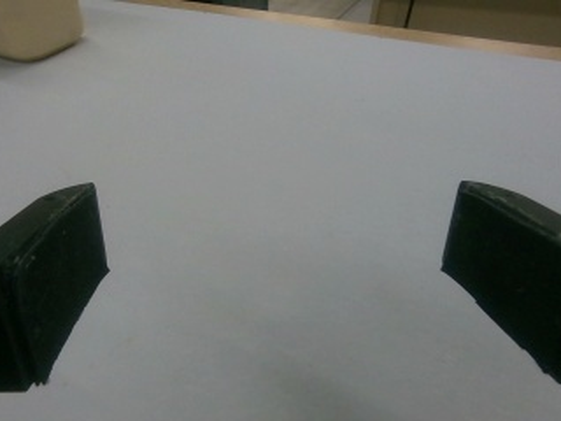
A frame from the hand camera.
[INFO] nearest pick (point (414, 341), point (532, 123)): point (414, 341)
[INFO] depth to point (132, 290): 159 millimetres
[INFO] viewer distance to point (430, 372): 139 millimetres
